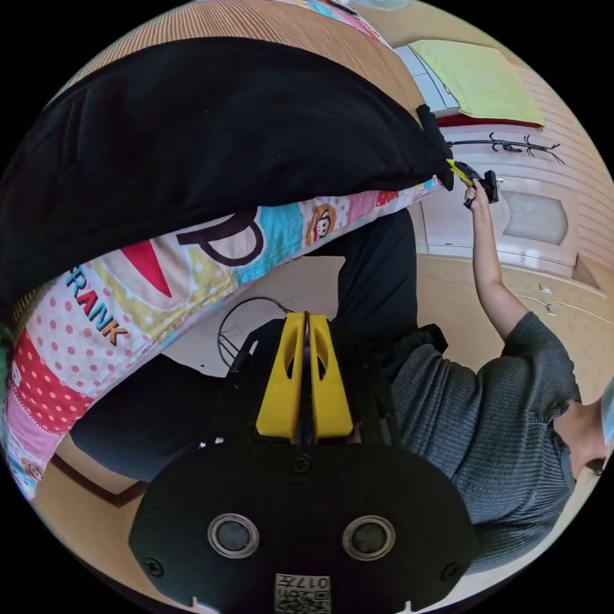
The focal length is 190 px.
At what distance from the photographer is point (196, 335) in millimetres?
841

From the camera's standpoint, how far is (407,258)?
0.433 m

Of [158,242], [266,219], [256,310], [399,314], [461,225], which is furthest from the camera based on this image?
[461,225]

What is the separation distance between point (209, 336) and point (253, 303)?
28.4 cm

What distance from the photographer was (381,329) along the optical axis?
0.415 metres

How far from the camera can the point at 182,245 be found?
0.544 feet

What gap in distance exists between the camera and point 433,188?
21.84 inches

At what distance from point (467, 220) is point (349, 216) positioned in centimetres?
229.2

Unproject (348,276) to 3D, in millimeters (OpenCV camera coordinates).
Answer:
(107, -80, 476)

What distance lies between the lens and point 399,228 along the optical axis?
1.422ft

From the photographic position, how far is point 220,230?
7.46 inches

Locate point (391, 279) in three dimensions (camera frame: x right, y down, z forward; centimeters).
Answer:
(20.5, -6.9, 42.8)

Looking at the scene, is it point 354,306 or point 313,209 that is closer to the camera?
point 313,209

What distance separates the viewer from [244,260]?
0.725 ft

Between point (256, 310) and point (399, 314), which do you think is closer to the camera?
point (399, 314)

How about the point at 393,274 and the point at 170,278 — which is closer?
the point at 170,278

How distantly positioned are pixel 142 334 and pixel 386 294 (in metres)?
0.462

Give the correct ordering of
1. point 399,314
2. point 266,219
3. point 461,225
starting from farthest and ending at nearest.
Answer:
point 461,225, point 399,314, point 266,219

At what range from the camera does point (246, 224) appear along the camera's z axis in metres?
0.208

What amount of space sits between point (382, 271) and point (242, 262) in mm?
338

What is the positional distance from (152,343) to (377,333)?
0.423 meters

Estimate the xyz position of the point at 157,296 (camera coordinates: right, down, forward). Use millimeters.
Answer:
(-158, -13, 163)

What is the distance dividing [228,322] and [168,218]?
843 mm
